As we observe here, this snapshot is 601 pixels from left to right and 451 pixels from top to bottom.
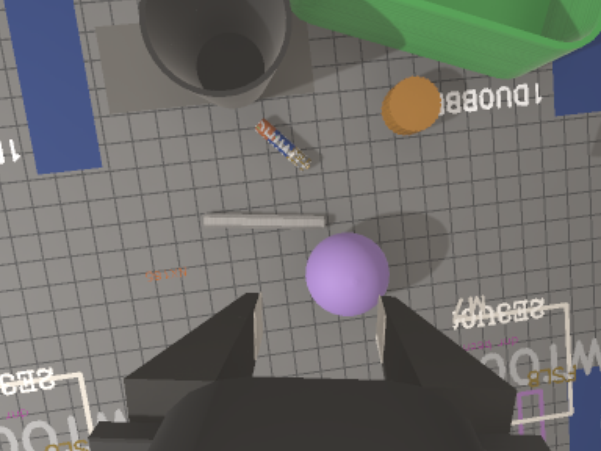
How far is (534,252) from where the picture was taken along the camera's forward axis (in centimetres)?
35.0

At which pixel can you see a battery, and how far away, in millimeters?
[282,144], 322 millimeters

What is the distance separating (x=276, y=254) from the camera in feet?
1.10

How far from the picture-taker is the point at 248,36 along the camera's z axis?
1.049 ft

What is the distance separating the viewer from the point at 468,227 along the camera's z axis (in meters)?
0.34

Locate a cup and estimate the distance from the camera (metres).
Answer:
(216,19), 0.302 metres

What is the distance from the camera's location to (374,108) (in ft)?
1.10

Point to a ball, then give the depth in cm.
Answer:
[346,274], 28.4 cm

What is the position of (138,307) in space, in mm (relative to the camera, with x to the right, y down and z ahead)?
(-117, 60, 332)

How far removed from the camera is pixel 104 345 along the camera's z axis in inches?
13.06

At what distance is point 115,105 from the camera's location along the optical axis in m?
0.32

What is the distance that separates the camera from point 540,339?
35.5cm

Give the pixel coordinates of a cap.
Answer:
(410, 105)

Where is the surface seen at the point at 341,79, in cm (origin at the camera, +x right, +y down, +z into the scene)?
(2.9, -10.2, 33.2)
